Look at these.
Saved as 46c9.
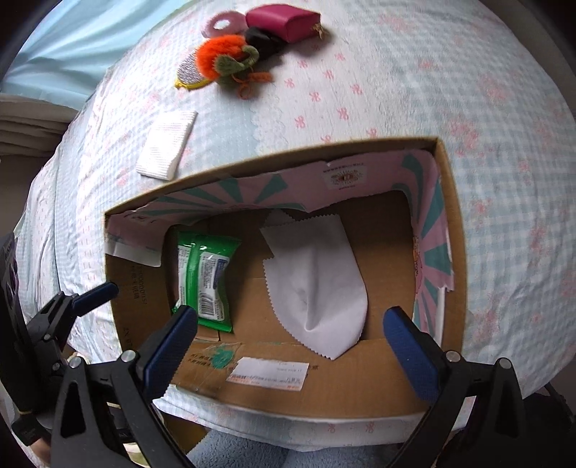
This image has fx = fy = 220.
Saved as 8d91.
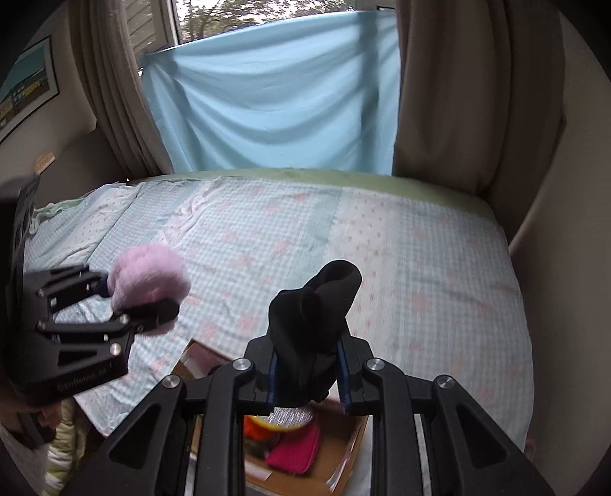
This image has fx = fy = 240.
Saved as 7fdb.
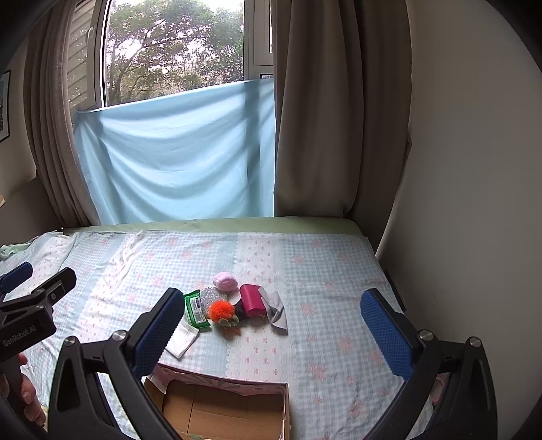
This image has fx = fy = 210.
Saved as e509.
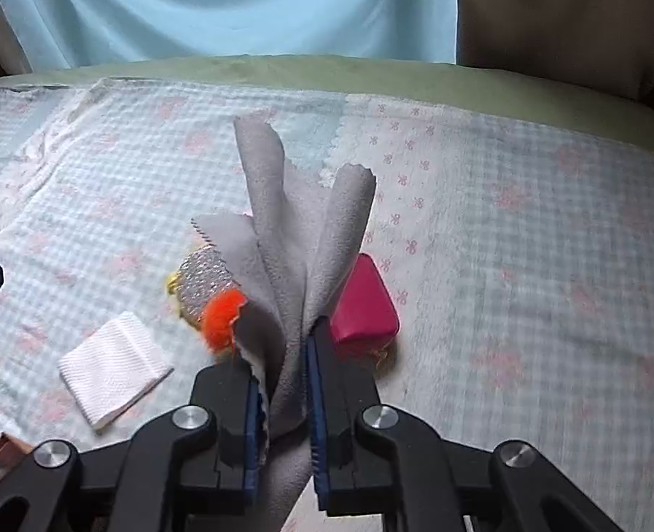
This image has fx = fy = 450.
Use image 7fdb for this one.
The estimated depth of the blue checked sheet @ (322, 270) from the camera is 701 mm.
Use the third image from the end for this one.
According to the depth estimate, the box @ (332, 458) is 284 mm from the camera.
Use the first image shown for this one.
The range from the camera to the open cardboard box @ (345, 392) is 126 mm.
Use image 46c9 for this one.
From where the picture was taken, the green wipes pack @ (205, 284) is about 215 mm away.
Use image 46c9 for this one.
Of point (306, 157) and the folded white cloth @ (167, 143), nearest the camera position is point (306, 157).
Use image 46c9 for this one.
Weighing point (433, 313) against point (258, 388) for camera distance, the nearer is point (433, 313).
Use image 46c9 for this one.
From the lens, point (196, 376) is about 162 mm away.
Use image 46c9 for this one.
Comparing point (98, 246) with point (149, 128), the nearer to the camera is point (149, 128).
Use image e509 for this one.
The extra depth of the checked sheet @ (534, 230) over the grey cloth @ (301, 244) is 341 mm.
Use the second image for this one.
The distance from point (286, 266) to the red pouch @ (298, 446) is 396 mm.
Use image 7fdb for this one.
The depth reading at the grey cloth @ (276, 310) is 567 mm.
